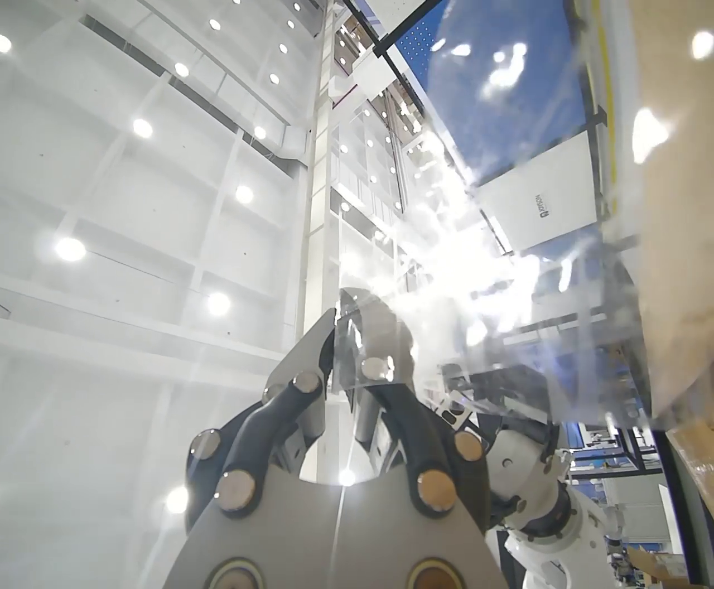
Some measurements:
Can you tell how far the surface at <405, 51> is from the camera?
~159.6 cm.
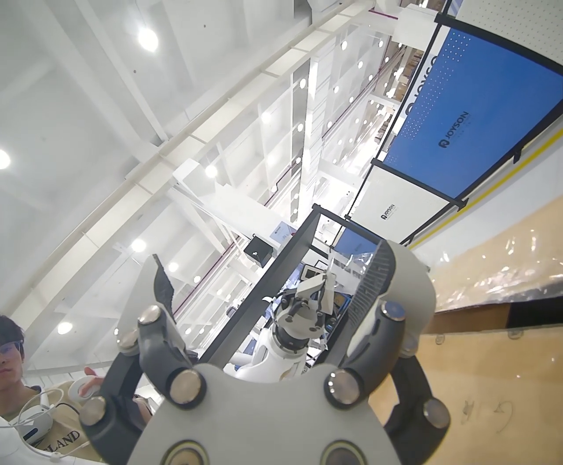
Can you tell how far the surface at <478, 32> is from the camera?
~119.8 cm.
